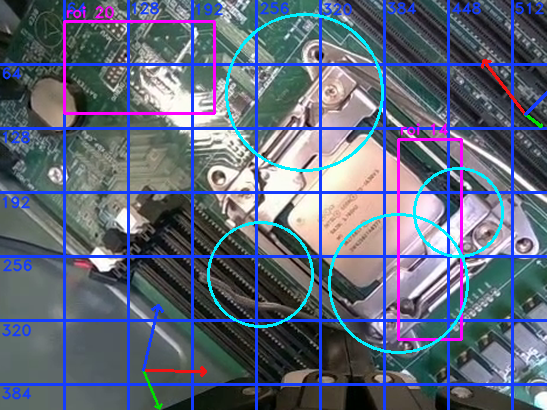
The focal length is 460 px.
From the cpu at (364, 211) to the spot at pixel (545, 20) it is 8 centimetres.
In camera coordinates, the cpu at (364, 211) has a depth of 16 centimetres.
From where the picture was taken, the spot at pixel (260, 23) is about 16 centimetres away.
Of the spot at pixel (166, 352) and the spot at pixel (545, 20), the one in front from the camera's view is the spot at pixel (545, 20).
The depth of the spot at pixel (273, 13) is 16 centimetres.
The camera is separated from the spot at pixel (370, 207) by 16 centimetres.
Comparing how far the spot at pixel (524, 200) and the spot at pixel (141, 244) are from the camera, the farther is the spot at pixel (141, 244).
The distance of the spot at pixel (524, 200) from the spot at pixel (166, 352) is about 15 centimetres.
